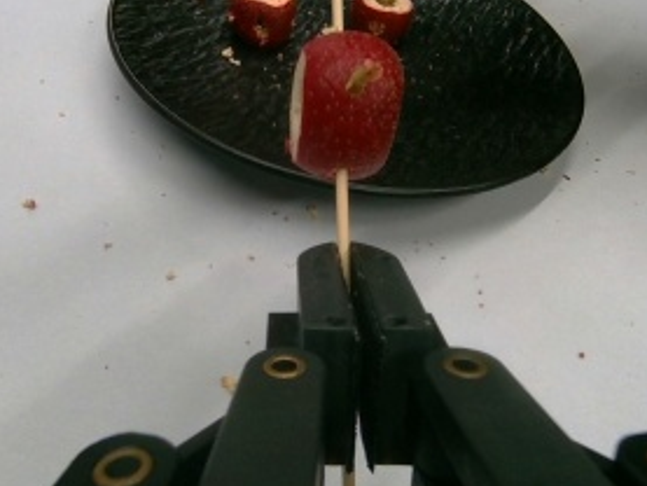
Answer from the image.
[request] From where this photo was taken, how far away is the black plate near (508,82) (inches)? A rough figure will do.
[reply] Approximately 9 inches
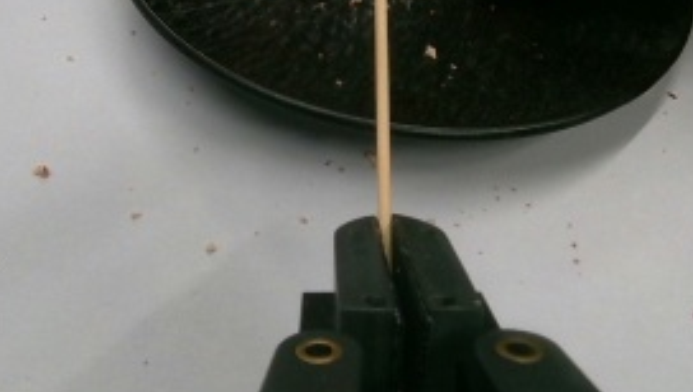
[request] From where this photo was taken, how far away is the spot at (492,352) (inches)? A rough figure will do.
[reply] Approximately 3 inches
